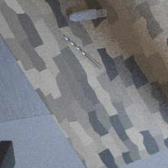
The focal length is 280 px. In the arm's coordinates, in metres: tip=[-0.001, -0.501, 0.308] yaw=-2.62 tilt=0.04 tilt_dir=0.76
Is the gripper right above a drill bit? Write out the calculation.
Drill bit: pixel (84, 53)
Where the gripper would land: (104, 37)
Gap right in the picture ≈ -0.025 m
Gap up in the picture ≈ -0.018 m
Picture right, in the arm's axes = (cos(yaw), sin(yaw)) = (cos(-2.62), sin(-2.62)) = (-0.867, -0.498)
Picture up, in the arm's axes = (-sin(yaw), cos(yaw)) = (0.498, -0.867)
Move = gap right · picture right + gap up · picture up = -0.025 · (-0.867, -0.498) + (-0.018) · (0.498, -0.867) = (0.013, 0.028) m
Target = tip + move = (-0.001, -0.501) + (0.013, 0.028) = (0.012, -0.473) m
Length of the move = √(0.013² + 0.028²) = 0.031 m
Lined up (within 0.02 m)? 0.031 ≥ 0.02, so no
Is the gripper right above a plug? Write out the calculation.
Plug: pixel (87, 15)
Where the gripper would land: (104, 37)
Gap right in the picture ≈ -0.019 m
Gap up in the picture ≈ 0.028 m
Picture right, in the arm's axes = (cos(yaw), sin(yaw)) = (cos(-2.62), sin(-2.62)) = (-0.867, -0.498)
Picture up, in the arm's axes = (-sin(yaw), cos(yaw)) = (0.498, -0.867)
Move = gap right · picture right + gap up · picture up = -0.019 · (-0.867, -0.498) + 0.028 · (0.498, -0.867) = (0.030, -0.015) m
Target = tip + move = (-0.001, -0.501) + (0.030, -0.015) = (0.029, -0.516) m
Length of the move = √(0.030² + (-0.015)²) = 0.034 m
Lined up (within 0.02 m)? 0.034 ≥ 0.02, so no
